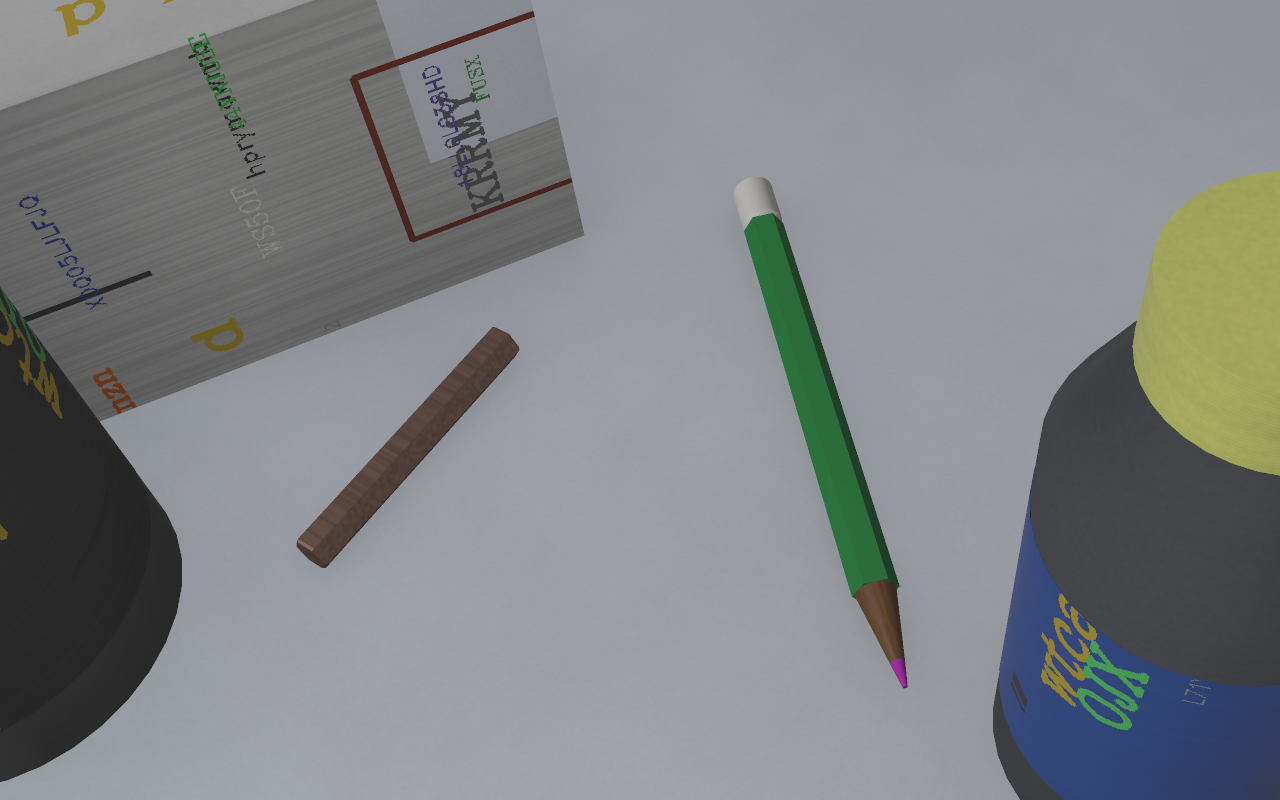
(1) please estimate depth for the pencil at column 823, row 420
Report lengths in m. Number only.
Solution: 0.261
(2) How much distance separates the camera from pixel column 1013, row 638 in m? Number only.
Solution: 0.200
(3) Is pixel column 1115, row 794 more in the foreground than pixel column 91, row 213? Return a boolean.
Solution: true
